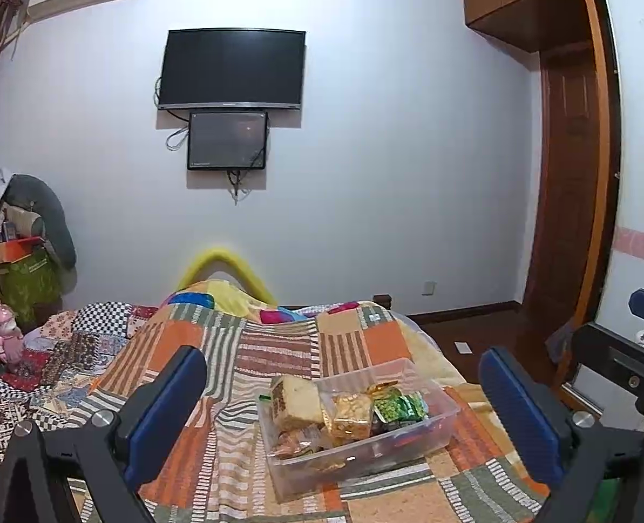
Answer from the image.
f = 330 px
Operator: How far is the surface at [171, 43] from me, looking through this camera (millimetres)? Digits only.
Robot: 1261
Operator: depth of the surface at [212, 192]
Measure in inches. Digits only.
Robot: 62.8
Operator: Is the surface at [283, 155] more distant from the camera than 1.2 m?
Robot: Yes.
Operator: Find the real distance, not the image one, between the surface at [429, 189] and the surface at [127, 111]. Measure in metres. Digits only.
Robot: 1.754
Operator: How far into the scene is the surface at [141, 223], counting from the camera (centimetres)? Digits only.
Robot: 154.1
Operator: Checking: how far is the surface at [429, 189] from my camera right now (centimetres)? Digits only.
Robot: 186.7
